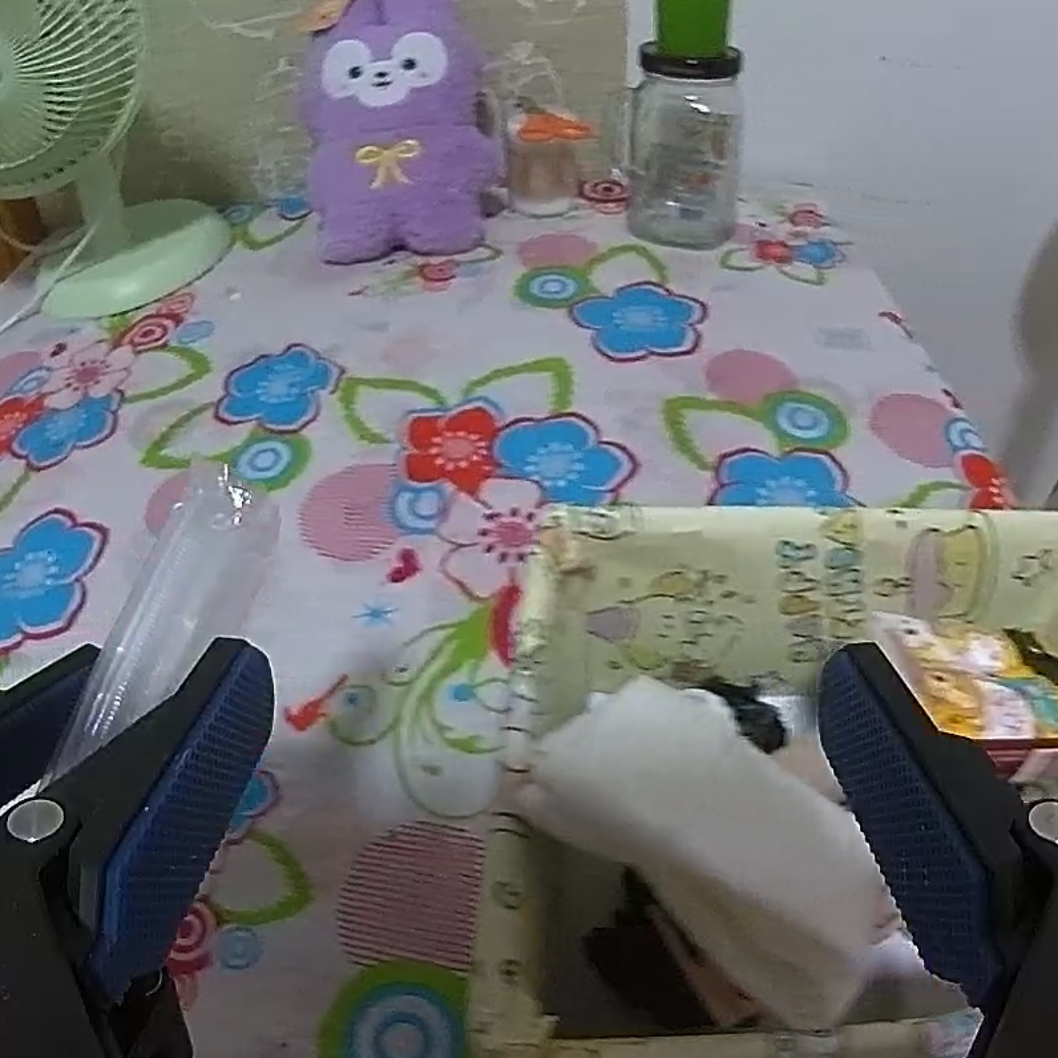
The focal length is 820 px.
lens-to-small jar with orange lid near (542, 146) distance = 58.4 cm
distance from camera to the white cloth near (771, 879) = 15.1 cm
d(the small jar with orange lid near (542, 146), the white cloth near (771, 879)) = 53.4 cm
